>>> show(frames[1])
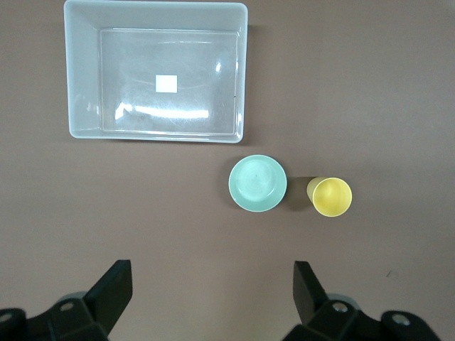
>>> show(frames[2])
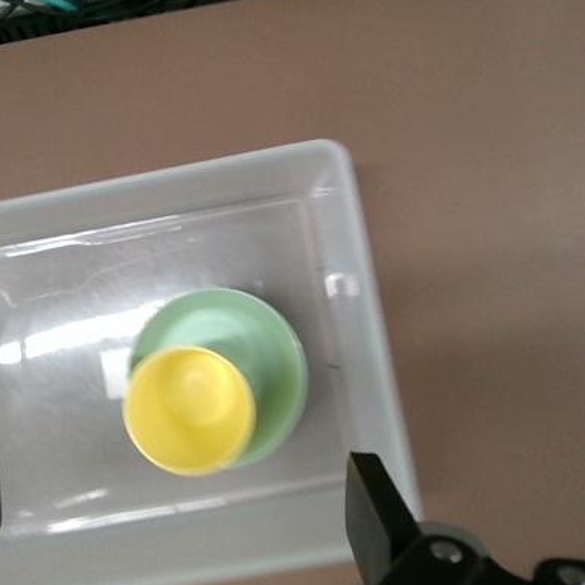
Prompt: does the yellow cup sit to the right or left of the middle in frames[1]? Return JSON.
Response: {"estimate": "right"}

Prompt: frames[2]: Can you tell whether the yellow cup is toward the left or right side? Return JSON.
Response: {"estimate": "left"}

